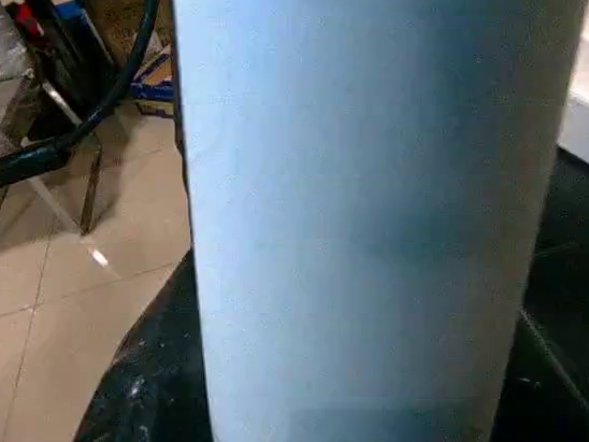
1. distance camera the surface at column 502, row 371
Around 0.063 m.
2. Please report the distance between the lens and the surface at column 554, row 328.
0.202 m from the camera.
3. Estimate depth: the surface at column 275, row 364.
I'd say 0.058 m.
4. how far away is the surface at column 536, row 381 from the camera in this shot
It's roughly 0.061 m from the lens.
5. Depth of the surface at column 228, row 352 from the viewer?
Around 0.061 m.
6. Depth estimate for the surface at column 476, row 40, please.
Its depth is about 0.041 m.
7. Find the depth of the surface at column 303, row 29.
I'd estimate 0.042 m.
